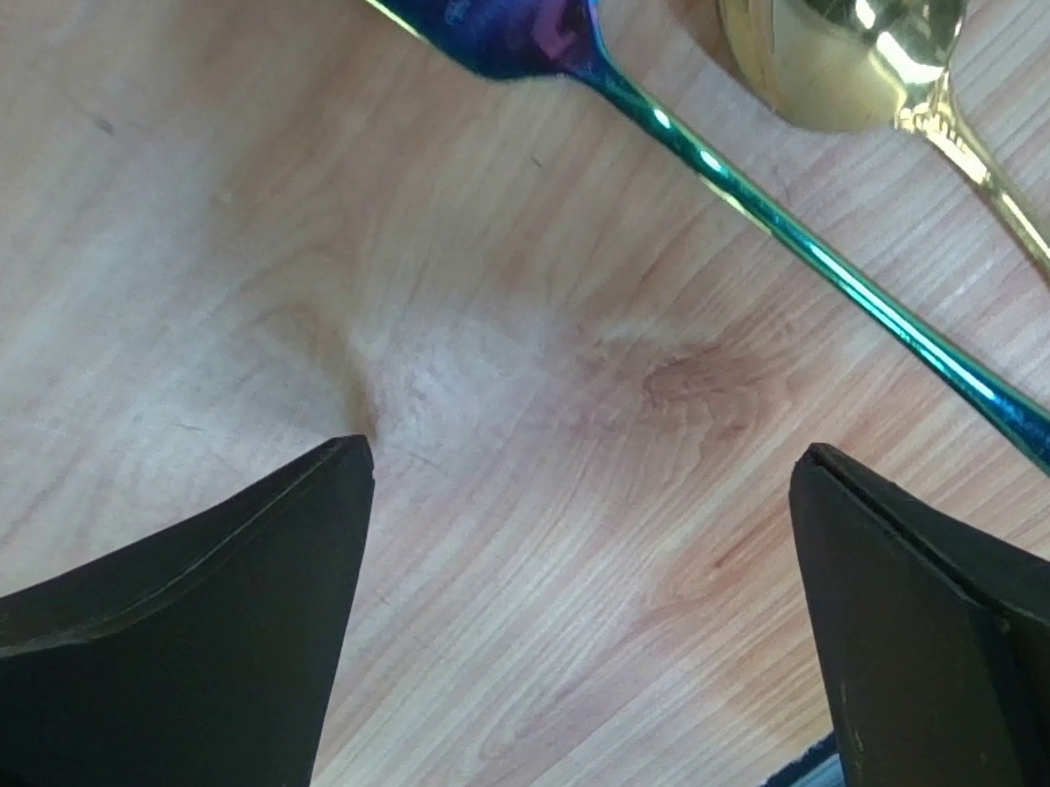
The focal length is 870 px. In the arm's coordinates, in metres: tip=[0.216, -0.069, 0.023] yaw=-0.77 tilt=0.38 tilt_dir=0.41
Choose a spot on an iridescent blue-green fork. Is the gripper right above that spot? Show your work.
Iridescent blue-green fork: at (680, 139)
Where the gripper would land: (566, 422)
Offset right in the image ≈ 0.019 m
Offset up in the image ≈ 0.052 m
Image right, in the arm's axes = (cos(yaw), sin(yaw)) = (cos(-0.77), sin(-0.77)) = (0.718, -0.696)
Image up, in the arm's axes = (-sin(yaw), cos(yaw)) = (0.696, 0.718)
Move = offset right * image right + offset up * image up = 0.019 * (0.718, -0.696) + 0.052 * (0.696, 0.718) = (0.050, 0.024) m
Goal = tip + move = (0.216, -0.069) + (0.050, 0.024) = (0.266, -0.045) m
Length of the move = sqrt(0.050^2 + 0.024^2) = 0.055 m
Lined up (within 0.02 m)? 0.055 >= 0.02, so no
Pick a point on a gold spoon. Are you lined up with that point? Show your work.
Gold spoon: at (854, 2)
Where the gripper would land: (566, 422)
Offset right in the image ≈ 0.039 m
Offset up in the image ≈ 0.073 m
Image right, in the arm's axes = (cos(yaw), sin(yaw)) = (cos(-0.77), sin(-0.77)) = (0.718, -0.696)
Image up, in the arm's axes = (-sin(yaw), cos(yaw)) = (0.696, 0.718)
Move = offset right * image right + offset up * image up = 0.039 * (0.718, -0.696) + 0.073 * (0.696, 0.718) = (0.079, 0.025) m
Goal = tip + move = (0.216, -0.069) + (0.079, 0.025) = (0.295, -0.044) m
Length of the move = sqrt(0.079^2 + 0.025^2) = 0.083 m
Lined up (within 0.02 m)? 0.083 >= 0.02, so no
